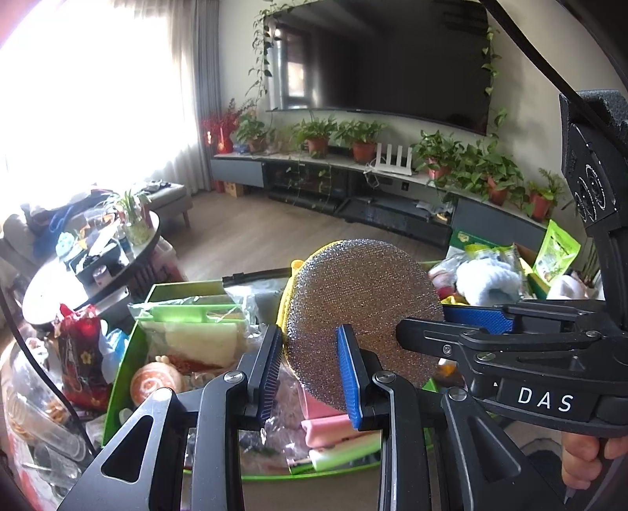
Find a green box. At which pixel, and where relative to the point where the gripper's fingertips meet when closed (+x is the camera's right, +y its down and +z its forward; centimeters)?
(130, 366), offset (-17.1, 5.7, 3.6)

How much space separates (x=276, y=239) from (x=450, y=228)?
3.387 ft

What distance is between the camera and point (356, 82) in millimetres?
1192

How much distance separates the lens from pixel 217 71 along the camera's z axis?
1657 mm

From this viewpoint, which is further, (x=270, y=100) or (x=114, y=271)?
(x=270, y=100)

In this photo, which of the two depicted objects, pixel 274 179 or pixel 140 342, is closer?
pixel 140 342

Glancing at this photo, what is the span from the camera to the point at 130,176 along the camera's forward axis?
1.62m

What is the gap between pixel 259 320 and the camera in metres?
0.20

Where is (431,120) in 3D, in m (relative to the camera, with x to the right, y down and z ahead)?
(0.698, -0.869, 1.095)

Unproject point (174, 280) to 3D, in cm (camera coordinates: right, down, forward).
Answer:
(-56.7, 4.6, 88.5)

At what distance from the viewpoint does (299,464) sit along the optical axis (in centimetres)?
12.4

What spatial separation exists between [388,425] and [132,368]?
226 mm

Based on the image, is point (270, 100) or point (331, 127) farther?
point (270, 100)

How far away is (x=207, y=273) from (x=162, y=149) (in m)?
1.51

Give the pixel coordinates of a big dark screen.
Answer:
(381, 59)

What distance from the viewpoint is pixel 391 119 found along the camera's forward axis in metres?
1.25

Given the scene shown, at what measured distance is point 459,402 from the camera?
0.190ft

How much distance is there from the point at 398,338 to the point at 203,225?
5.992 feet

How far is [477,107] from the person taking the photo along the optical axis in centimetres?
88.7
